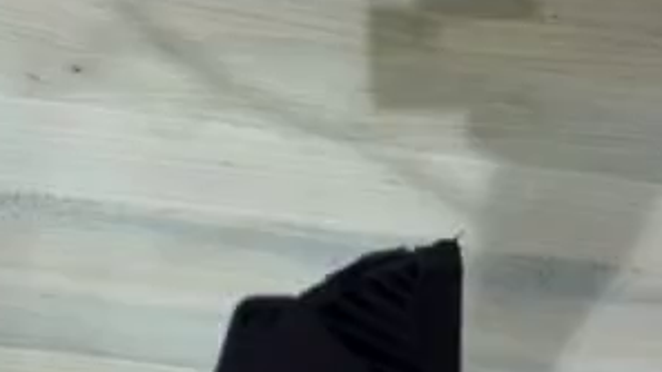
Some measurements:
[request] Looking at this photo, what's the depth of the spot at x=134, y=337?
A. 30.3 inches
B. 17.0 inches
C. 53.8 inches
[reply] B. 17.0 inches
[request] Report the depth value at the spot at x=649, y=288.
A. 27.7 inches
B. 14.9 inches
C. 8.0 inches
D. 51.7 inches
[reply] B. 14.9 inches
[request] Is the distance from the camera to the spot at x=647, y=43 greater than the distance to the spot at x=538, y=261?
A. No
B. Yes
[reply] A. No
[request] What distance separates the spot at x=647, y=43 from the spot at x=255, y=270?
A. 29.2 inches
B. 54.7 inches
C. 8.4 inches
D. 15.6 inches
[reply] C. 8.4 inches
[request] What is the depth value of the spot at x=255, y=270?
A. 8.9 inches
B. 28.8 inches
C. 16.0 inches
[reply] C. 16.0 inches
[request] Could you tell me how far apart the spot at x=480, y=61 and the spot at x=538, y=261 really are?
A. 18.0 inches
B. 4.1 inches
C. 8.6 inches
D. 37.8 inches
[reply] B. 4.1 inches
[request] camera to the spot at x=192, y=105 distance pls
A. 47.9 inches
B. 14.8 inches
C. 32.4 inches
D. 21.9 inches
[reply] B. 14.8 inches
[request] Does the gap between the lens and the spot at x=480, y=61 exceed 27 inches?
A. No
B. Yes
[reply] A. No
